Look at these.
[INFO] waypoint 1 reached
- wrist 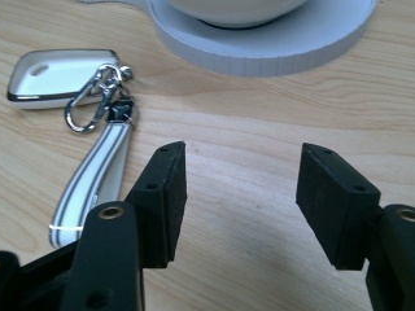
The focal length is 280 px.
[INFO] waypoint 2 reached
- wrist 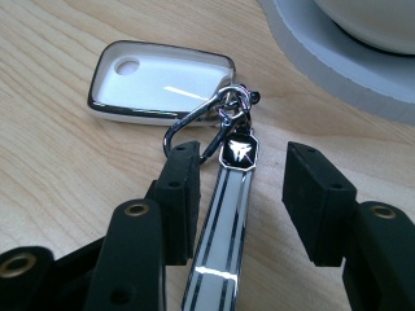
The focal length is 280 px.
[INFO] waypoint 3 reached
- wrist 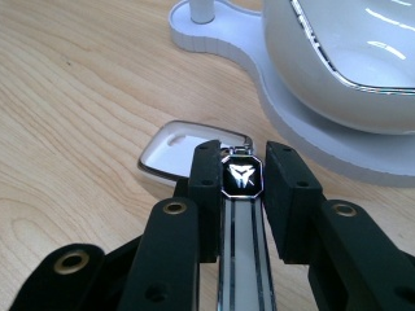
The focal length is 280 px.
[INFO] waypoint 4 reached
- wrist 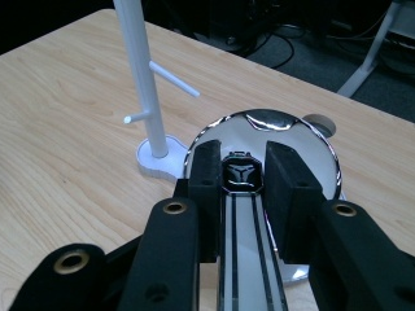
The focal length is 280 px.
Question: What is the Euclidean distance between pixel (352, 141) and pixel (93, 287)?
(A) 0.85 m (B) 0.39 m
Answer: (B)

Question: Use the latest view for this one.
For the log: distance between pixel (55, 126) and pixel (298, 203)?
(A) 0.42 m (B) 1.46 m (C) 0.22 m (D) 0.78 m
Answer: (A)

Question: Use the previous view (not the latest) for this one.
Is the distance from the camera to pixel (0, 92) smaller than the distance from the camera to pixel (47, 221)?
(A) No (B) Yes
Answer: (A)

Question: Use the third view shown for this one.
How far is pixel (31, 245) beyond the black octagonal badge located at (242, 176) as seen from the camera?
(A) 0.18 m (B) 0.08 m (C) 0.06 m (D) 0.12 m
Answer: (C)

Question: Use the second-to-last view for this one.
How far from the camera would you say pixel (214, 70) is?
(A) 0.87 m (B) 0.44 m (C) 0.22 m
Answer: (C)

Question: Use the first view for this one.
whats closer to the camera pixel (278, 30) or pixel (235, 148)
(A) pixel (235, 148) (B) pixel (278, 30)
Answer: (A)

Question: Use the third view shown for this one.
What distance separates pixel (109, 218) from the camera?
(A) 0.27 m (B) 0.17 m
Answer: (B)

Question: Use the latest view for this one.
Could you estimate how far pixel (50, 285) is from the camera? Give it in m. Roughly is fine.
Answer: 0.05 m

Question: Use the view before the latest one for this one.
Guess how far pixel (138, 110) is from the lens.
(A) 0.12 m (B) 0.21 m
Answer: (B)

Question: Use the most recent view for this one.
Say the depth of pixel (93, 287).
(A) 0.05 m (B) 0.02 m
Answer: (A)

